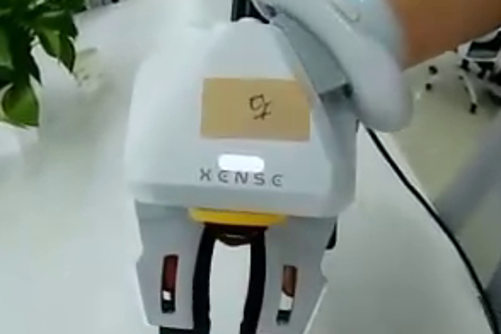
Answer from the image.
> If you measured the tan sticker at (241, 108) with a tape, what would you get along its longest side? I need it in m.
Looks like 0.026 m.
